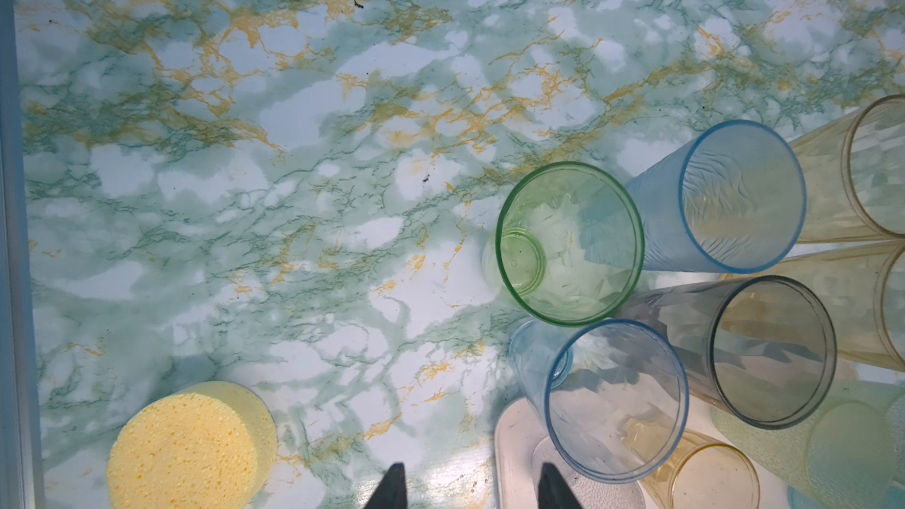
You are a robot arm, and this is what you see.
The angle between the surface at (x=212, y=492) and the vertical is 89°.
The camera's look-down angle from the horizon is 83°.
